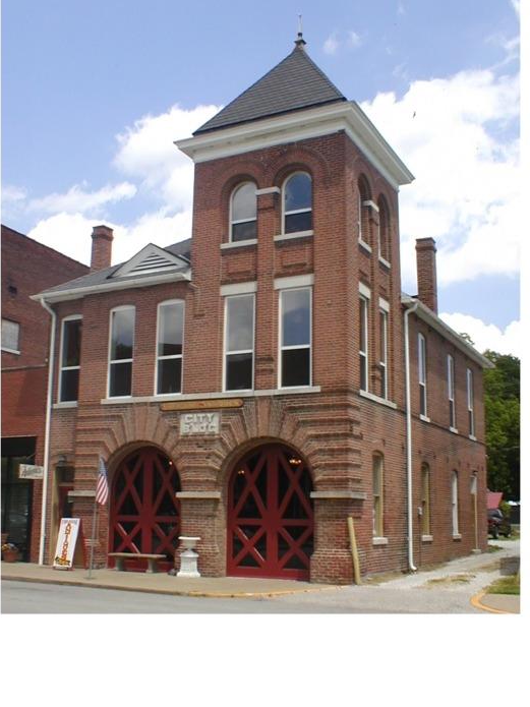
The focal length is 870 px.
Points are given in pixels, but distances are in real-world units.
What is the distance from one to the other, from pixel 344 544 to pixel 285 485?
2137 millimetres

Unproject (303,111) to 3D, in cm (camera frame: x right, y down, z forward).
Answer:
(91, -572, 2046)

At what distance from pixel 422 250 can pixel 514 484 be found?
73.0 ft

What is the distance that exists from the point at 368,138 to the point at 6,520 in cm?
1436

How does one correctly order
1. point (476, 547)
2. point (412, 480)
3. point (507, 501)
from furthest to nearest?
point (507, 501)
point (476, 547)
point (412, 480)

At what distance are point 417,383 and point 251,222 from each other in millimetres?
6970

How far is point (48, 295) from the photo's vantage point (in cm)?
2441

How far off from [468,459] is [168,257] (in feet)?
44.3

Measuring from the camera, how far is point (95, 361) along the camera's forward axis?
2317 centimetres

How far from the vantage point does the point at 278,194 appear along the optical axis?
2106cm

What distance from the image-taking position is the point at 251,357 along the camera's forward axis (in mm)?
20720

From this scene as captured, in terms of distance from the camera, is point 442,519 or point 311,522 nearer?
point 311,522

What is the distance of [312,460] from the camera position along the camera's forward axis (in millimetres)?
19176

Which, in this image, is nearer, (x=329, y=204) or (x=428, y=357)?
(x=329, y=204)

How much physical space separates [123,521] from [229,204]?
8504 millimetres

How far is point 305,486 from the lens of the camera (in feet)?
65.0

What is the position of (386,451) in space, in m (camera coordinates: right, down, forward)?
(2.98, 2.40, 21.48)

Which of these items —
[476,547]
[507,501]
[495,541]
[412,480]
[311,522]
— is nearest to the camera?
[311,522]

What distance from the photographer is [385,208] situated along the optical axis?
23299 mm

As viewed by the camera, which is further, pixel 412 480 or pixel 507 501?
pixel 507 501

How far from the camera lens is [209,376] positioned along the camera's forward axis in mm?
20980

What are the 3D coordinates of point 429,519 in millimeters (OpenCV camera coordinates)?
(4693, 4722, 24897)

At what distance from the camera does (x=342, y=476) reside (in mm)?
18813
